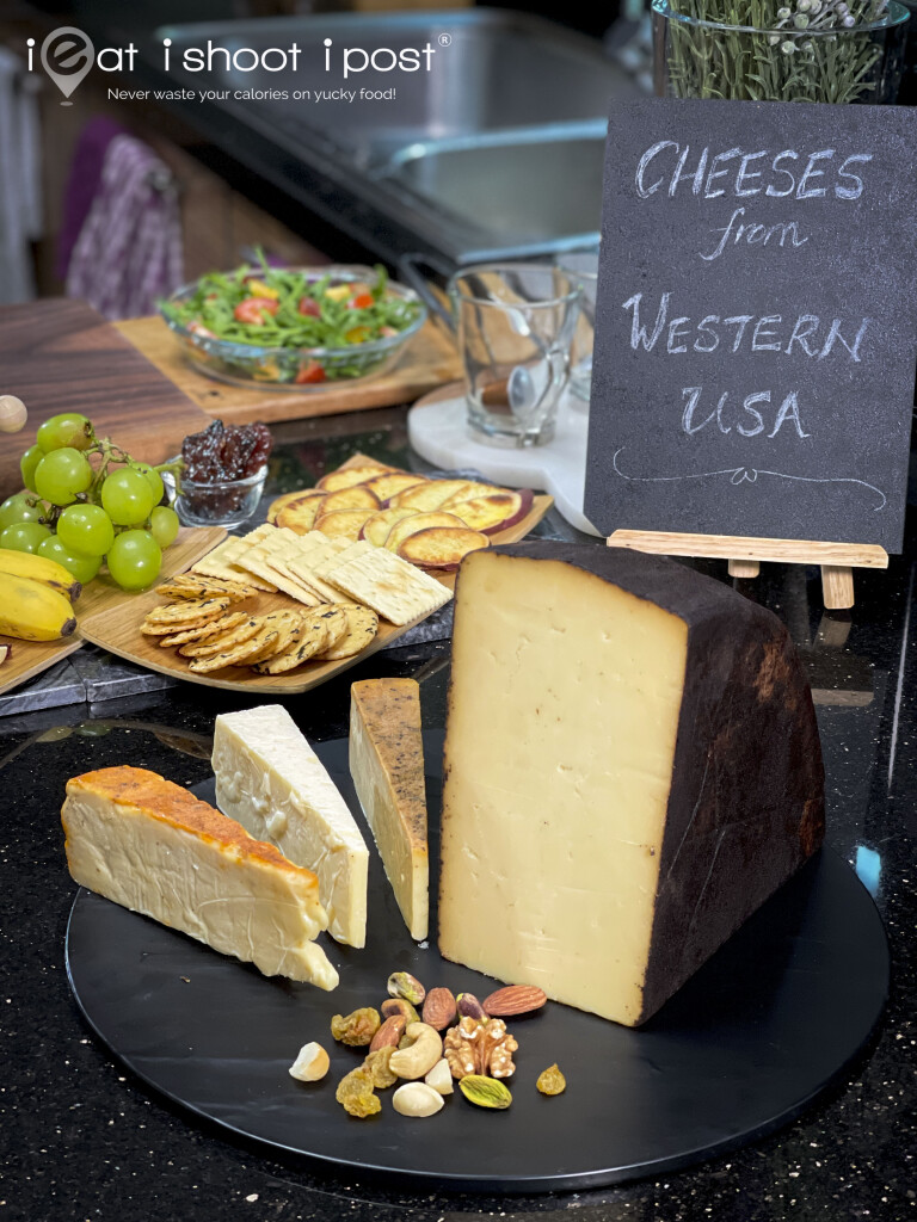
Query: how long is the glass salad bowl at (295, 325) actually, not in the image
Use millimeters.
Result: 183
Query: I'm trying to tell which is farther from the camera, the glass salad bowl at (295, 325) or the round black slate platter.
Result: glass salad bowl
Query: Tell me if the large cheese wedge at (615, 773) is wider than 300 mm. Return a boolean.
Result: false
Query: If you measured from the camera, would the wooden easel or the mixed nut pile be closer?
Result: mixed nut pile
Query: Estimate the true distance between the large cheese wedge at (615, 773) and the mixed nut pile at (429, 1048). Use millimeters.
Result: 131
